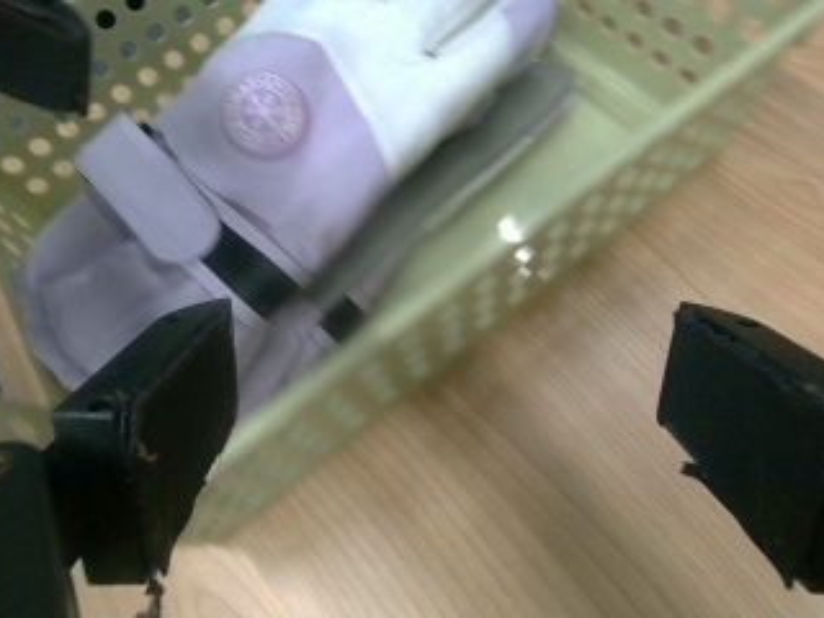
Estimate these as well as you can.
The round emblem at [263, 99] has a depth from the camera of 0.189 meters.
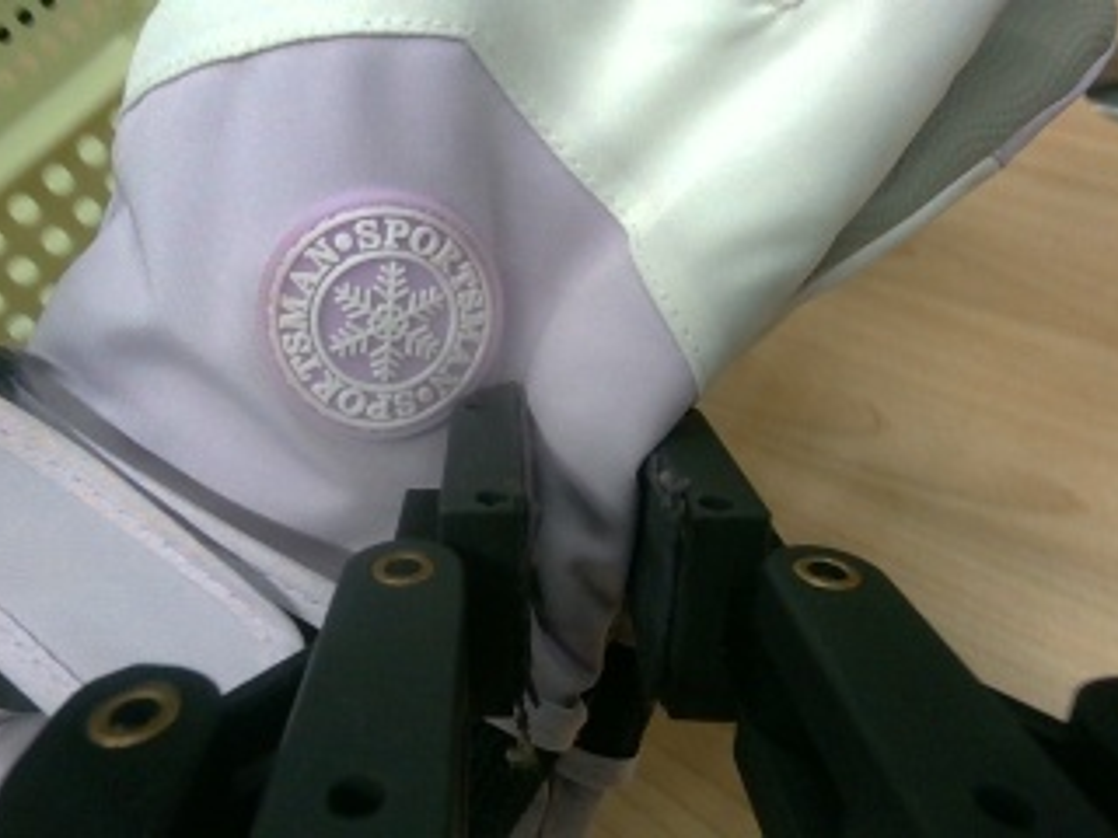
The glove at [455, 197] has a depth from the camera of 0.088 meters.
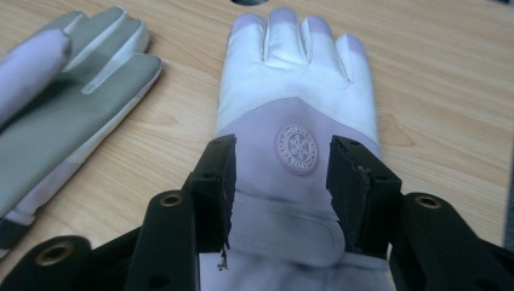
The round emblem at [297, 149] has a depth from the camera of 0.128 meters.
